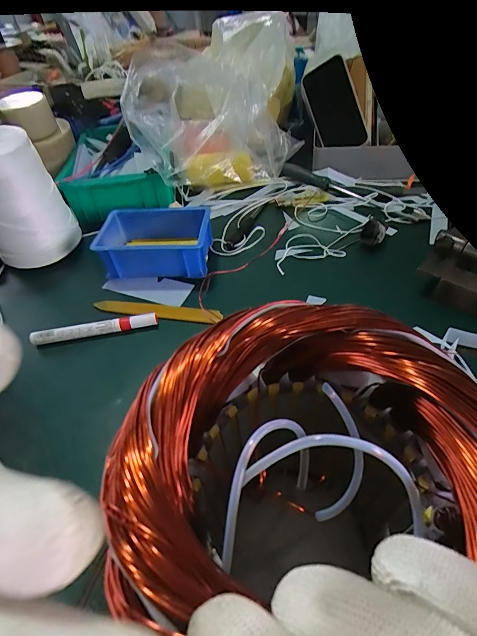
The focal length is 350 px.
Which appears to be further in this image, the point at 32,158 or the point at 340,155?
the point at 340,155

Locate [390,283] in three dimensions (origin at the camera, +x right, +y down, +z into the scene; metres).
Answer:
(0.192, -0.044, 0.438)

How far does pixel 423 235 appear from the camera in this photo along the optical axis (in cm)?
49.6

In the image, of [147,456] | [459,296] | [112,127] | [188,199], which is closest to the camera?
[147,456]

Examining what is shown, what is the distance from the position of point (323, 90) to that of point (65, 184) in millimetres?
442

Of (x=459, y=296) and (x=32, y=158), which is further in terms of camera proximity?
(x=32, y=158)

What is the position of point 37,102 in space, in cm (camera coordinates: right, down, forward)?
(-33.6, -36.1, 58.2)

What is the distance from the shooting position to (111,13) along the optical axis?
145.6cm

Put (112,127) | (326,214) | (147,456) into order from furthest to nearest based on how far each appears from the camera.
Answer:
(112,127)
(326,214)
(147,456)

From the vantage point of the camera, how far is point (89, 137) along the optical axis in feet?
2.145

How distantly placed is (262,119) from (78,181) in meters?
0.302

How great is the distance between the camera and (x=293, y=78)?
2.078ft

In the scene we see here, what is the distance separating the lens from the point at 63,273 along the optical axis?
0.516 meters

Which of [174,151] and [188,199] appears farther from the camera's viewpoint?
[188,199]

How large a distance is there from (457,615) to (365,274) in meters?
0.415

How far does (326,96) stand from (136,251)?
16.50 inches

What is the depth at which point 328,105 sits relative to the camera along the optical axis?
0.582 metres

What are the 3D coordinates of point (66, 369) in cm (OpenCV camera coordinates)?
(-19.3, 5.8, 39.1)

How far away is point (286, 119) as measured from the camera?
686 mm

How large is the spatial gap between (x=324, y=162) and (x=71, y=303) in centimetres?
48.0

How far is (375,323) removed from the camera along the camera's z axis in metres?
0.140

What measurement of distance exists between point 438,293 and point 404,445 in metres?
0.319

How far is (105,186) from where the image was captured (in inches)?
20.55
